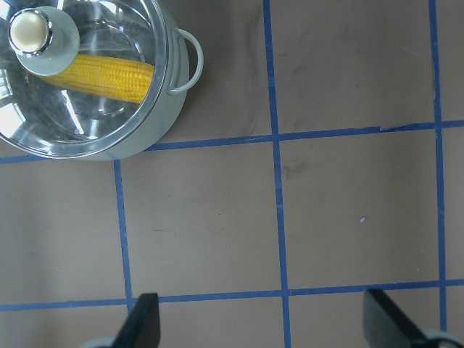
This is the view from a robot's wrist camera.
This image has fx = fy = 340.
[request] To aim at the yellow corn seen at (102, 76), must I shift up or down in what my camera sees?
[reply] Up
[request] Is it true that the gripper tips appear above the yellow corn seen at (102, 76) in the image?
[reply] No
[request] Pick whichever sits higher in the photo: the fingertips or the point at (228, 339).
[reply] The fingertips
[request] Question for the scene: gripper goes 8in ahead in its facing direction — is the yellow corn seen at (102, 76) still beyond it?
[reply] Yes
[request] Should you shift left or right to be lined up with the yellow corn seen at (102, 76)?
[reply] Left
